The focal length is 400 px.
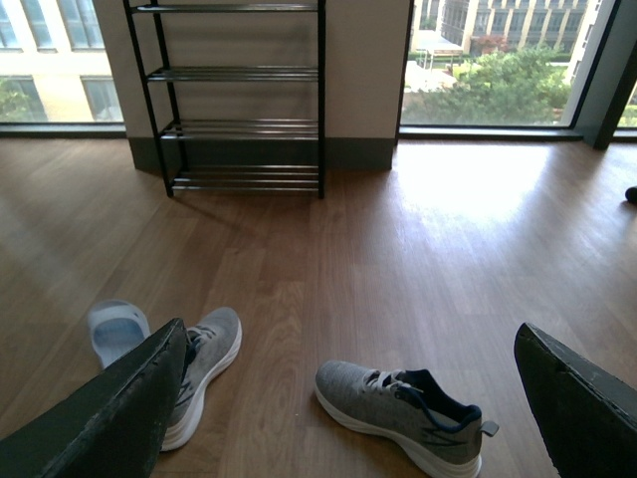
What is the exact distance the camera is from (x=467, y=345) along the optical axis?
2.405 feet

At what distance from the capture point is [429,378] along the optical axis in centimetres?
51.6

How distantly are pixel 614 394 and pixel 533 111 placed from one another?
190.2cm

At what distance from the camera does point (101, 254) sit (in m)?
0.962

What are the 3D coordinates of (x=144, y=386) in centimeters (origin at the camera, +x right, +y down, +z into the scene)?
(-3.4, 2.8, 7.8)

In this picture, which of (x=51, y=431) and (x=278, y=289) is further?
(x=278, y=289)

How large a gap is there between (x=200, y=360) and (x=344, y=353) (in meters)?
0.259

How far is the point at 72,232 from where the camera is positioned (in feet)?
3.422

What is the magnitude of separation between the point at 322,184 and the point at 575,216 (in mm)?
750

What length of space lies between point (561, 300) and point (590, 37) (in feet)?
4.050

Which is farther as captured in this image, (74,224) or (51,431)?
(74,224)

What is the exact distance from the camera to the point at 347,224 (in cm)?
109.0

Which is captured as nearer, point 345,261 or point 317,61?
point 345,261

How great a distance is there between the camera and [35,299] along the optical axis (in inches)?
32.64

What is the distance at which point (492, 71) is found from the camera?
5.173ft

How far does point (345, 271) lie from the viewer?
91.7 centimetres

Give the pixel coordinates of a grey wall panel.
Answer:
[364,69]

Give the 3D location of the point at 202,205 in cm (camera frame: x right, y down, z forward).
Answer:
(-34.5, -11.3, 117.6)
